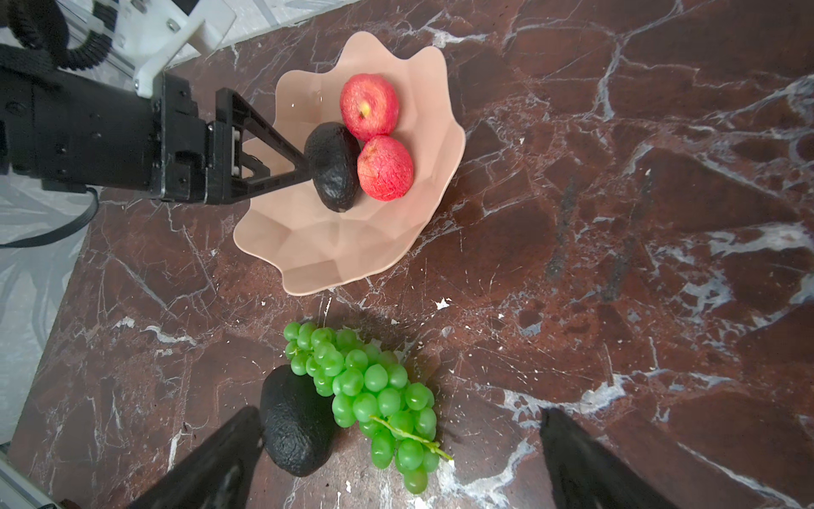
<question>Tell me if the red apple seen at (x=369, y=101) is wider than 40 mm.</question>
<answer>Yes.</answer>
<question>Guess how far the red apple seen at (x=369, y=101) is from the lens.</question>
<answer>270 mm.</answer>
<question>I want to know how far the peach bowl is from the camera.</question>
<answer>305 mm.</answer>
